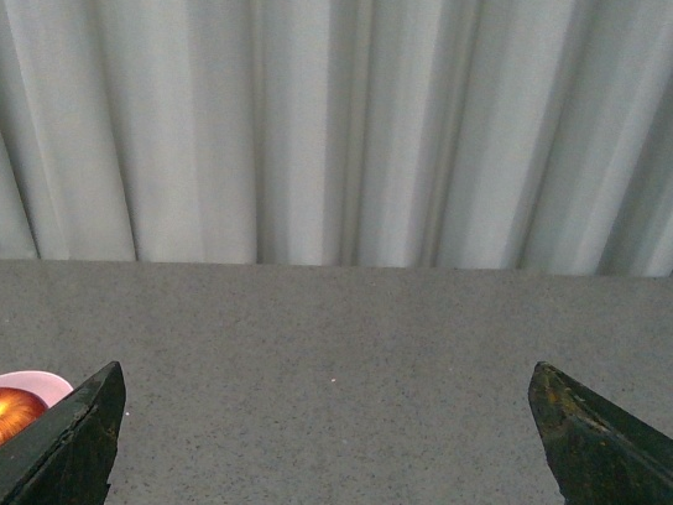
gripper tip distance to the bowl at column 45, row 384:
0.42 m
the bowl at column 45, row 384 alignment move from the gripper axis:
left 0.22 m; down 0.25 m
